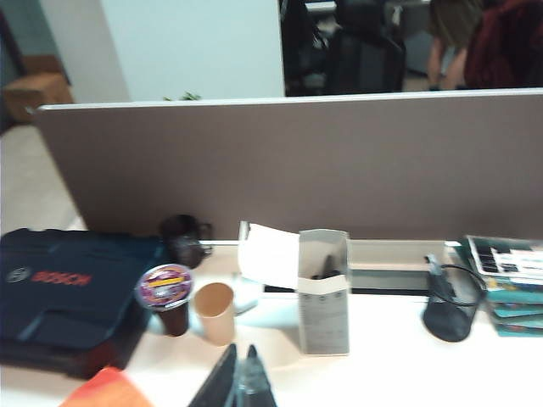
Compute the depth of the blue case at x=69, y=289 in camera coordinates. It's roughly 70.0 centimeters from the lens.
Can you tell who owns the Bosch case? No, the photo doesn't show that.
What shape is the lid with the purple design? Round.
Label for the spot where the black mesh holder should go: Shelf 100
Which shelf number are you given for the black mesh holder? The label says it should go on shelf 100.
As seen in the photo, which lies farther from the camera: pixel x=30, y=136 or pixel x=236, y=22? That would be pixel x=30, y=136.
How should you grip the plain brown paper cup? Gently, so it isn't crushed.
